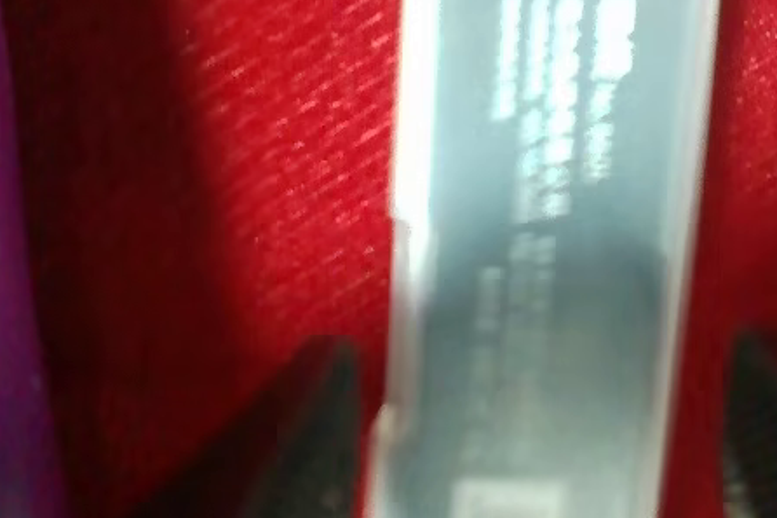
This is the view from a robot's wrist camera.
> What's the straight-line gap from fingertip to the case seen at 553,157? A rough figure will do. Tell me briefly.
The straight-line distance between the gripper tips and the case seen at 553,157 is 1 inch.
